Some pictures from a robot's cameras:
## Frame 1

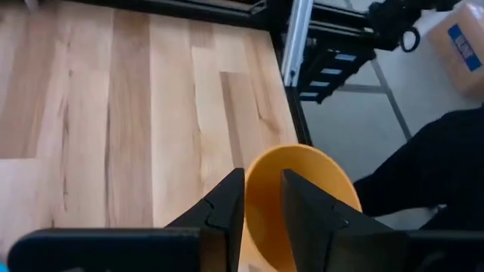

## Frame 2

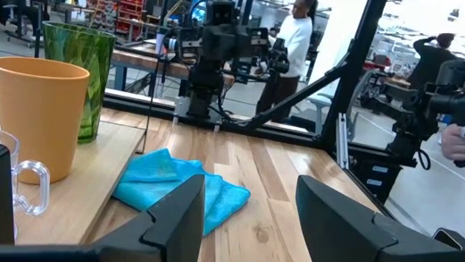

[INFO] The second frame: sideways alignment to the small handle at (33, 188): Left by 22 centimeters
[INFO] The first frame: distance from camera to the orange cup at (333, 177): 16 centimeters
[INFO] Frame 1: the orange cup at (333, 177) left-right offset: Right by 5 centimeters
